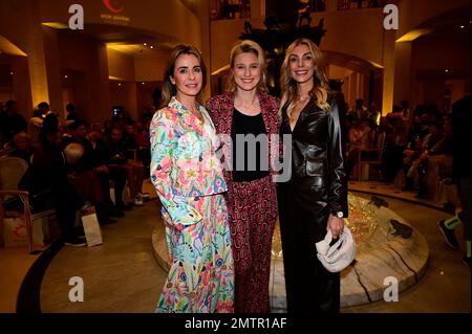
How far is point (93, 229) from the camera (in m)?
3.643
